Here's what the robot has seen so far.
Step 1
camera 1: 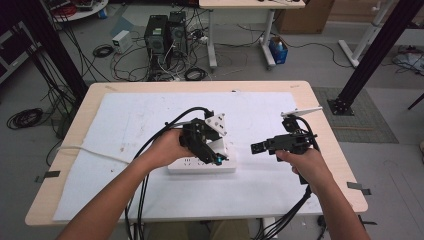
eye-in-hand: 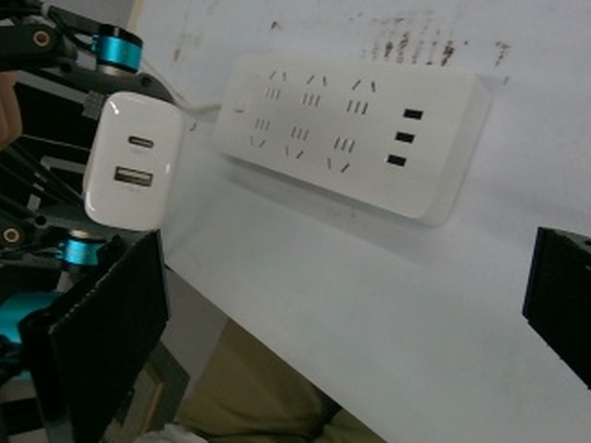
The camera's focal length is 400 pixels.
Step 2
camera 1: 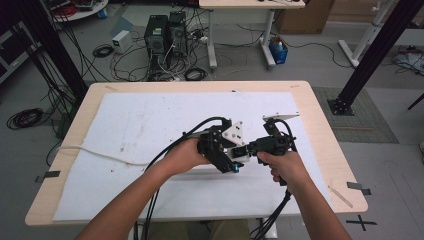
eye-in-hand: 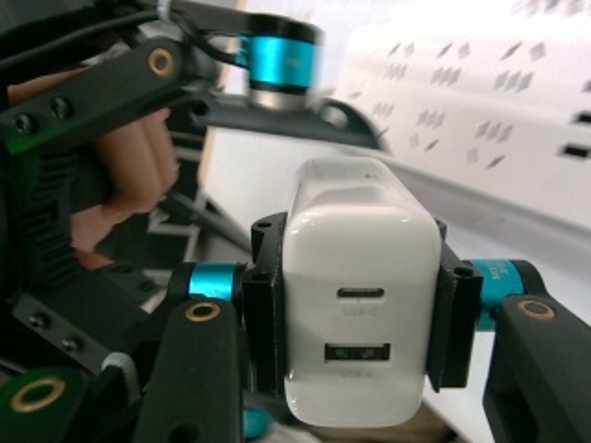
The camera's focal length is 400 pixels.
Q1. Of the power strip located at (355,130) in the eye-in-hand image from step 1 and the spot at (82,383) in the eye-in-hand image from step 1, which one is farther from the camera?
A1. power strip located at (355,130) in the eye-in-hand image from step 1

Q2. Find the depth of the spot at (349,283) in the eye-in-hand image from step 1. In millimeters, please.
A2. 274

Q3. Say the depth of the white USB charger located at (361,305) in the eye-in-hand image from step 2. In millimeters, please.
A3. 80

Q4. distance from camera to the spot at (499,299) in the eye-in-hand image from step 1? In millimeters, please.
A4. 212

